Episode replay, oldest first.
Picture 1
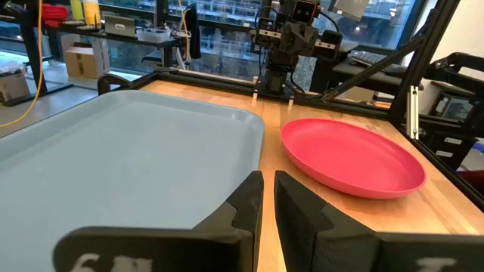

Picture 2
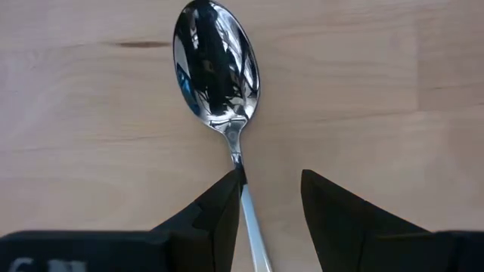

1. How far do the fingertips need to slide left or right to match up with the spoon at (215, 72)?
left: 1in
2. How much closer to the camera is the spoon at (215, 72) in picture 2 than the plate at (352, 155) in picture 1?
15in
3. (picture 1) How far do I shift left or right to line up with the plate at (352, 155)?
right: 8in
